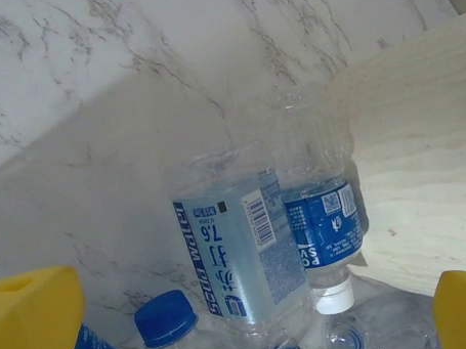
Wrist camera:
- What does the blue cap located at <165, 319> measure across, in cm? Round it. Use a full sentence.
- The real-world width of the blue cap located at <165, 319> is close to 3cm.
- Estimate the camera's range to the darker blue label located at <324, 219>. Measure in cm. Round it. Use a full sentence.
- Seen from the camera, the darker blue label located at <324, 219> lies at a depth of 26cm.
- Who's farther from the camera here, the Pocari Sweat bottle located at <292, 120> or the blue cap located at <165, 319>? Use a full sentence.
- When the Pocari Sweat bottle located at <292, 120> and the blue cap located at <165, 319> are compared by camera distance, the farther is the Pocari Sweat bottle.
